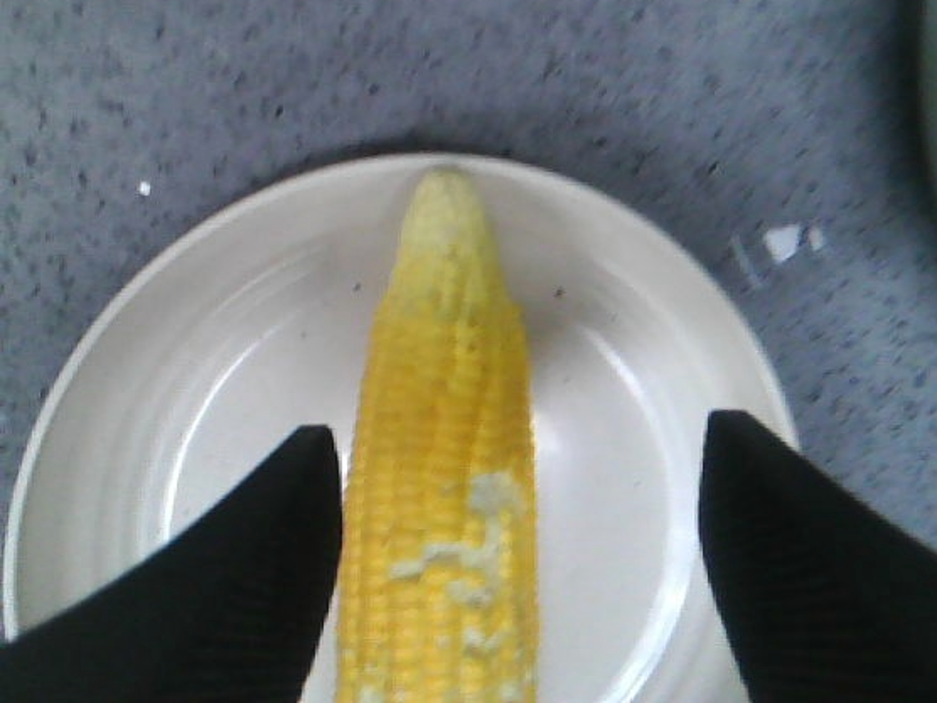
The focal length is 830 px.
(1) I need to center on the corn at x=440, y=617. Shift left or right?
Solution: left
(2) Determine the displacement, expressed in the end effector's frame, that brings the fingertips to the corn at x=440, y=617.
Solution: 1.7 cm to the left, then 6.4 cm down, then 3.8 cm forward
